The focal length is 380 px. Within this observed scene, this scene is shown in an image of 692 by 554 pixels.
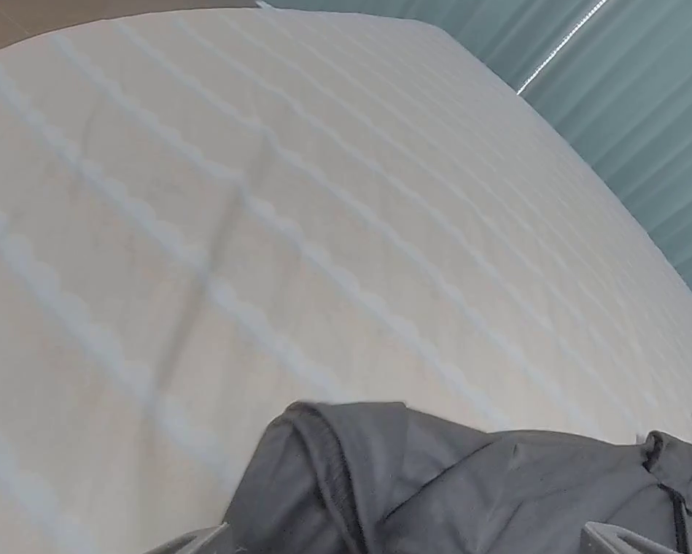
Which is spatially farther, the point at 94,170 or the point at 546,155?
the point at 546,155

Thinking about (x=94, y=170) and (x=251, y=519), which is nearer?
(x=251, y=519)

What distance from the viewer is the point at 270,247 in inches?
10.81

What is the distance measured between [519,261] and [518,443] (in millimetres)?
243

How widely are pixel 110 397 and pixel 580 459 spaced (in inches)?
14.43

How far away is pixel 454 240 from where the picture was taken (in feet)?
1.260

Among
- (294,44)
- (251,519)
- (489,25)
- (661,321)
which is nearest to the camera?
(251,519)

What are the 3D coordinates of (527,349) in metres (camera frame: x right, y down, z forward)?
(0.177, 0.068, 0.339)

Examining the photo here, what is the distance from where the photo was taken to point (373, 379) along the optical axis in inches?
9.66

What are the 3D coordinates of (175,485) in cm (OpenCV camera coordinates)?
(-8.6, 9.7, 16.0)

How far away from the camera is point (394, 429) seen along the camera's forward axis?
217mm

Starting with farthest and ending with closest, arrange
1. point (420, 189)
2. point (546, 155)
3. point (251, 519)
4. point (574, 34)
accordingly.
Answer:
point (574, 34)
point (546, 155)
point (420, 189)
point (251, 519)

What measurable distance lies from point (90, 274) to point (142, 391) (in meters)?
0.078

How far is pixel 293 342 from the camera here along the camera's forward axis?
23.8cm

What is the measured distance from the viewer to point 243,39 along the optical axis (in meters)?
0.459

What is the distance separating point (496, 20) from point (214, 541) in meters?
1.638

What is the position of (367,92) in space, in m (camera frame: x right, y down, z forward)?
(0.025, -0.256, 0.512)

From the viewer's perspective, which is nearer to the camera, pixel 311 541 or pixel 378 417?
pixel 311 541

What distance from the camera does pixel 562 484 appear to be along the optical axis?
251 millimetres

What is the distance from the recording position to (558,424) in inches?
11.74

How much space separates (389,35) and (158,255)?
750 mm

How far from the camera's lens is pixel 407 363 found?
0.264m

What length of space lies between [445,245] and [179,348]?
0.861ft
